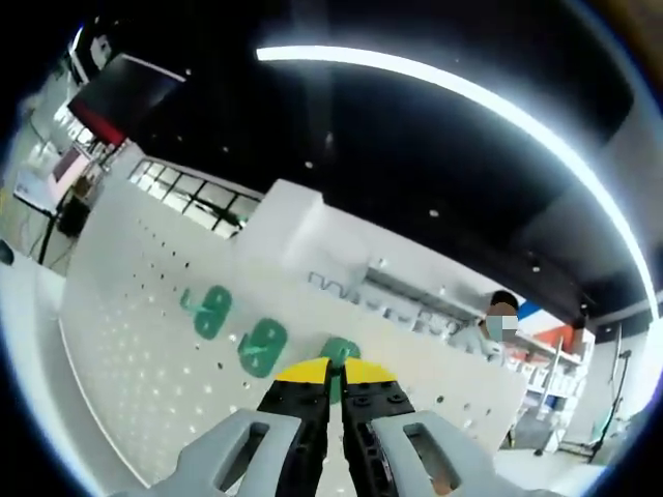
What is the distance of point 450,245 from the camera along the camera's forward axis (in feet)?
8.339

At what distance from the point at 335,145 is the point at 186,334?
2292 mm

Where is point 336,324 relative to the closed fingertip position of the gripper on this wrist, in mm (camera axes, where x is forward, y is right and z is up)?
(15, -11, 9)

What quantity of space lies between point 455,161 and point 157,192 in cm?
584.5

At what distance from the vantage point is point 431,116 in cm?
134.6

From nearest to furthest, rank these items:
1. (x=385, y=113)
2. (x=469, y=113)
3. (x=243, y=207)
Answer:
1. (x=469, y=113)
2. (x=385, y=113)
3. (x=243, y=207)

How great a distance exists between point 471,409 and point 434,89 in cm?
176.8

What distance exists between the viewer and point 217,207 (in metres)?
3.673

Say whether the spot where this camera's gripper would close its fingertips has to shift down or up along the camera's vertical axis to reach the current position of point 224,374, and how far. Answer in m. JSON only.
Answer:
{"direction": "down", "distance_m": 0.034}

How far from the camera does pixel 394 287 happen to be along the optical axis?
232.5 centimetres

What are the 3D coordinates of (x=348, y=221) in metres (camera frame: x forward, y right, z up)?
(2.957, 0.181, 0.473)

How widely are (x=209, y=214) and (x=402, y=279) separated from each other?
3544 millimetres

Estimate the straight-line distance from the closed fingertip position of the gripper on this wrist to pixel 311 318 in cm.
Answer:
3.5

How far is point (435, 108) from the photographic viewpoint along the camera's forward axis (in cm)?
126.1

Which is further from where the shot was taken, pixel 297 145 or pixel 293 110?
pixel 297 145

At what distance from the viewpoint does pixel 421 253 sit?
8.952 feet

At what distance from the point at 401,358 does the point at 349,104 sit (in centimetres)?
200.5

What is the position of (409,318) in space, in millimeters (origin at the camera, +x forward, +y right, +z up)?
(1981, 719, -605)

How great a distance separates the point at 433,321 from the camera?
242.8 centimetres

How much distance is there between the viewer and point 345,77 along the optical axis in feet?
4.394

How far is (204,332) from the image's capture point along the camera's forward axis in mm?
144

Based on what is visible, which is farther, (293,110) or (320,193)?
(320,193)

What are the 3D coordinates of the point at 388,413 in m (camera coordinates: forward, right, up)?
(0.059, 0.018, -0.053)

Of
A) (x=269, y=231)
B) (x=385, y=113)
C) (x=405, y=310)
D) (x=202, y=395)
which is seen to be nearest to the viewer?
(x=202, y=395)

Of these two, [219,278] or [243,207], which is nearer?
[219,278]

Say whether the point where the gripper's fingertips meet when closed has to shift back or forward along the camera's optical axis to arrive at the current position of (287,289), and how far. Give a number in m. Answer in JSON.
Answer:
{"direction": "forward", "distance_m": 0.026}

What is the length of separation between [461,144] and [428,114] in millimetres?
369
